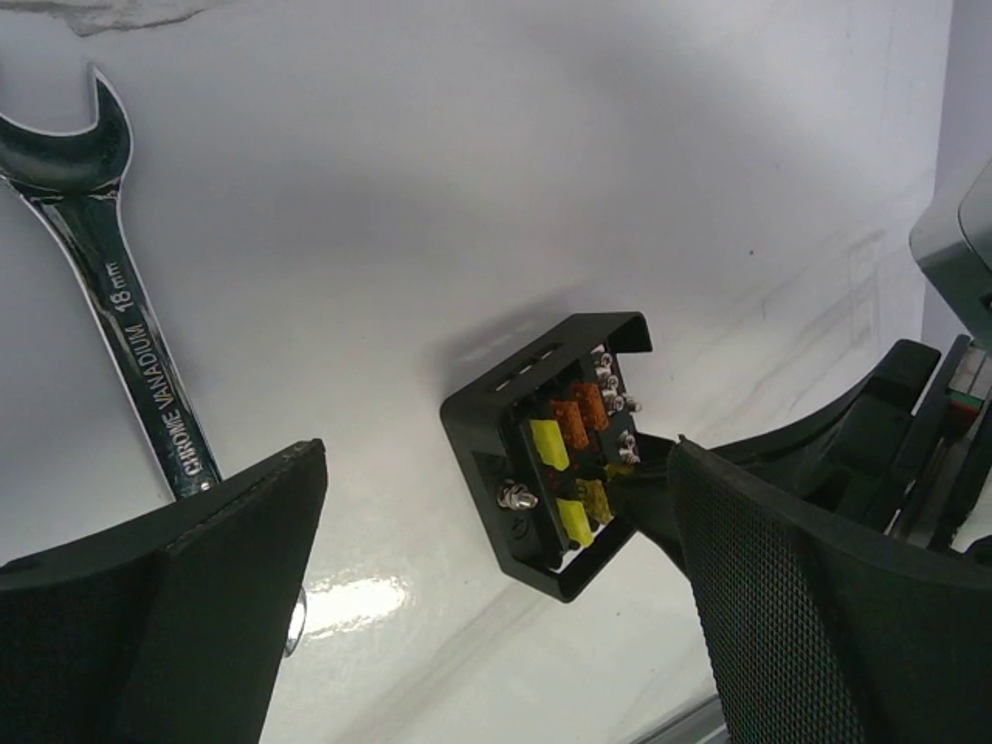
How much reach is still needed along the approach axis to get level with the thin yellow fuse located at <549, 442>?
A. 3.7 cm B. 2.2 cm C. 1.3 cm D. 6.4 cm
A.
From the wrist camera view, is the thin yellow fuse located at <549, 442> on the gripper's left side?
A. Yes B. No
B.
